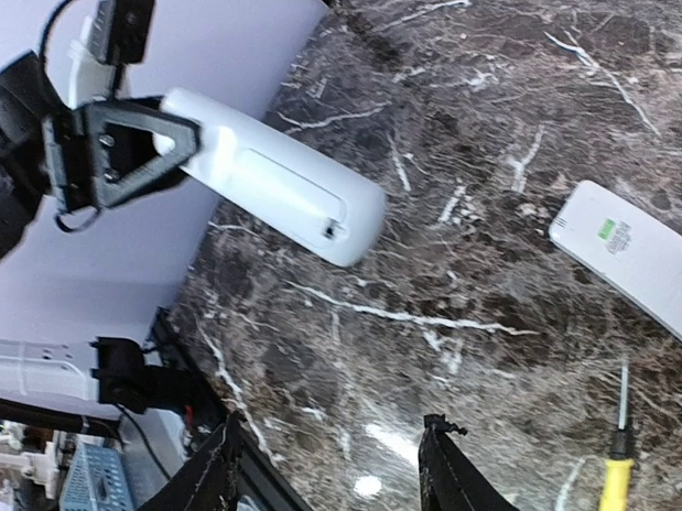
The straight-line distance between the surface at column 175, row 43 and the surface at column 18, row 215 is 44.7 cm.
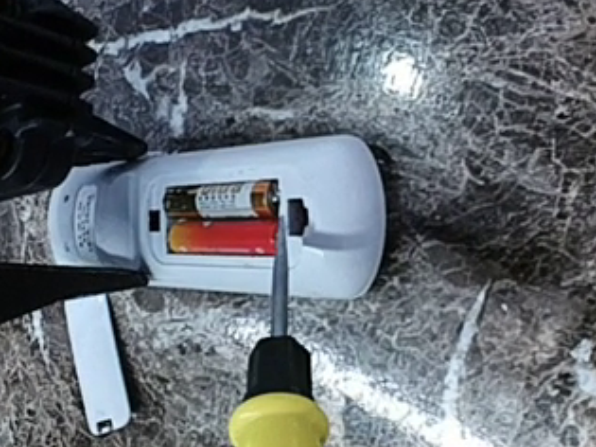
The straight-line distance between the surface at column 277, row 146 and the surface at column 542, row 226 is 7.7 cm.
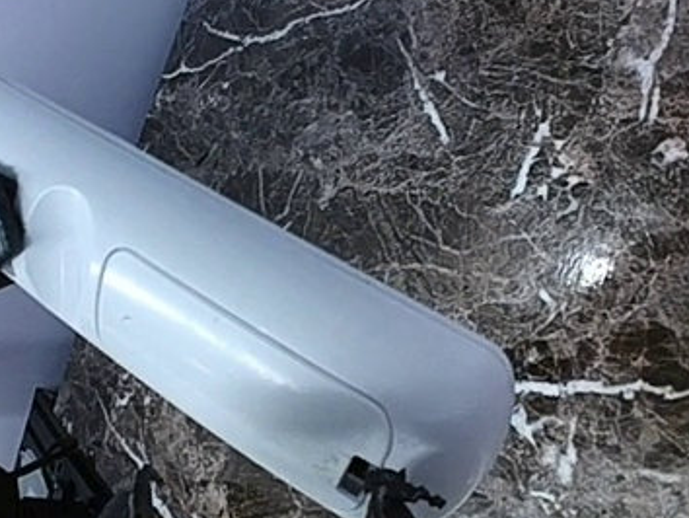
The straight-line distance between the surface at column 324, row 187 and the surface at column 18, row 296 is 38.9 cm.
